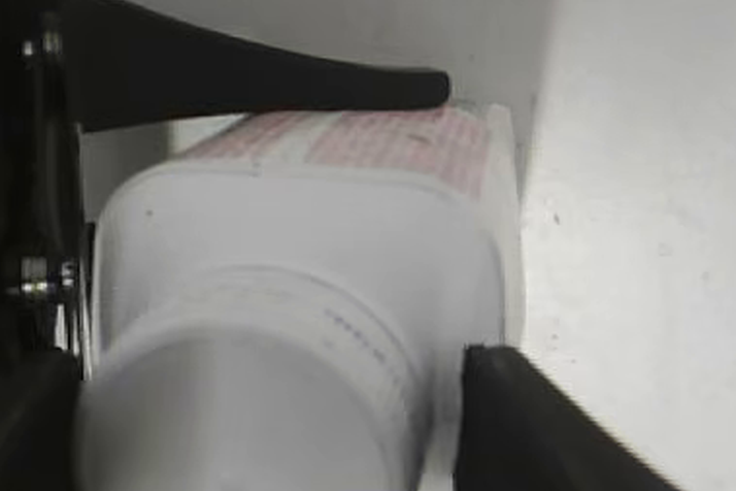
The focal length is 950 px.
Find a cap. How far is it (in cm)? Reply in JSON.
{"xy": [251, 460], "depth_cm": 9.3}
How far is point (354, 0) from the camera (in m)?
0.203
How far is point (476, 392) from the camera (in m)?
0.109
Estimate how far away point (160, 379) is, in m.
0.094
